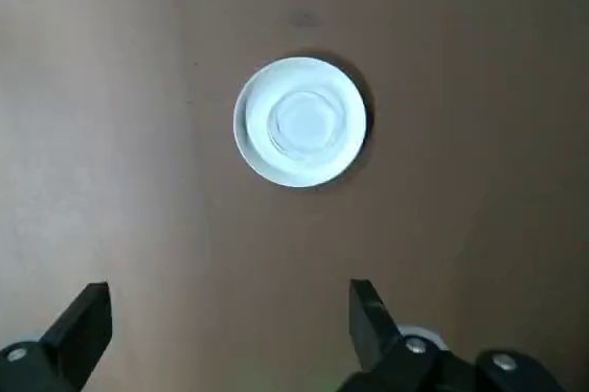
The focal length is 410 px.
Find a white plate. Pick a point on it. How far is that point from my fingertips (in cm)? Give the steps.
Where the fingertips would meet: pixel (233, 284), depth ≈ 15.6 cm
White plate: pixel (299, 114), depth ≈ 57.9 cm
Forward = object depth - fingertip depth = 57.9 - 15.6 = 42.3 cm
Right of the fingertips ≈ 7.1 cm
Down from the fingertips ≈ -9.5 cm
Total distance = √(forward² + right² + down²) = √(42.3² + 7.1² + (-9.5)²) = 43.9 cm
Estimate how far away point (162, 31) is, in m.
0.563
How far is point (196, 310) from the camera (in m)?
0.657
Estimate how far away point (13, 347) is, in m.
0.098
